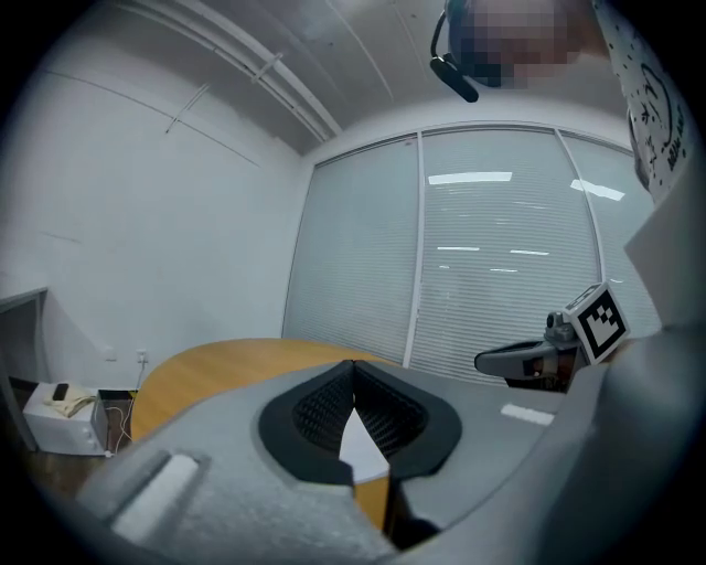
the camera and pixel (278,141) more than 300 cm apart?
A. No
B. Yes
A. No
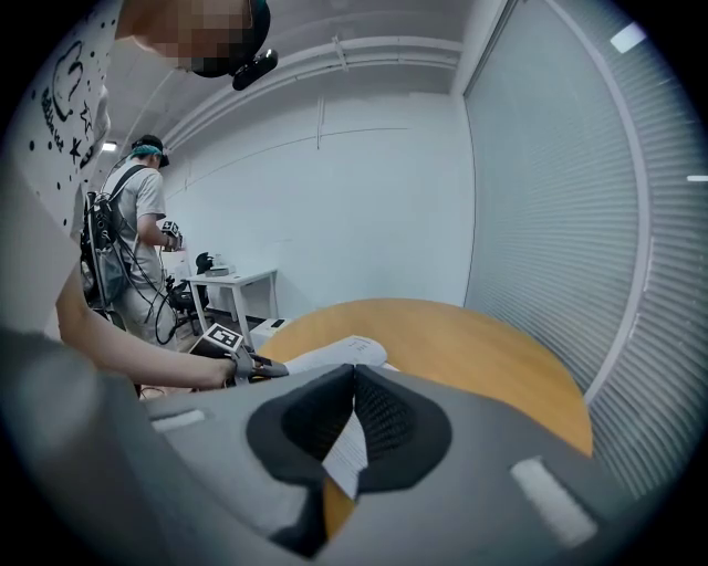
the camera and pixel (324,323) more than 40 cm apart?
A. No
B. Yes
B. Yes
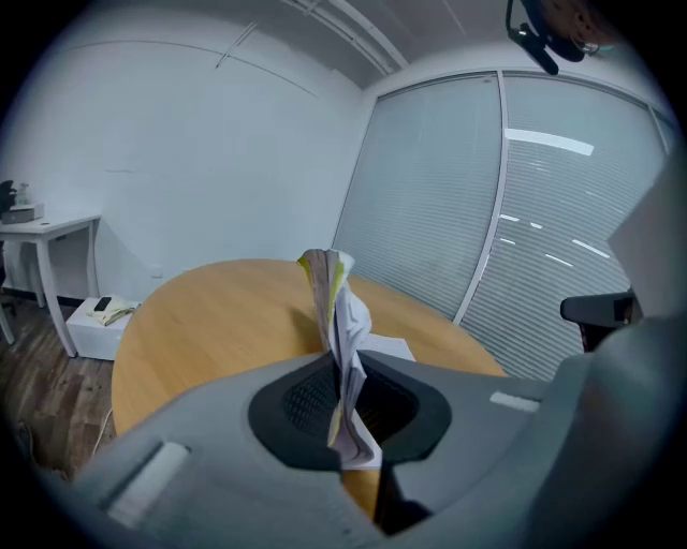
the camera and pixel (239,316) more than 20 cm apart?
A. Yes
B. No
A. Yes
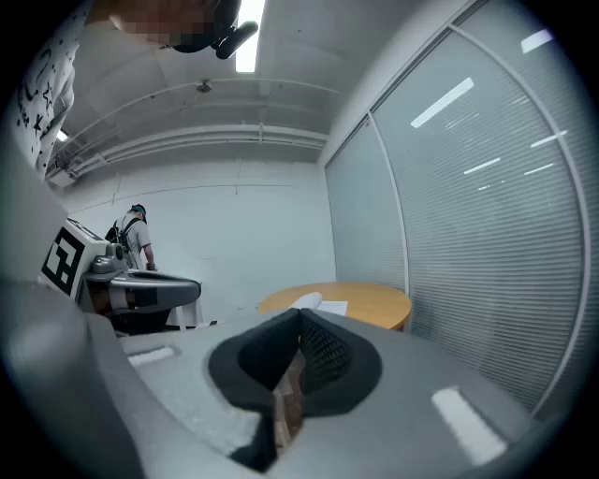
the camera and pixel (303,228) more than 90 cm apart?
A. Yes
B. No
A. Yes
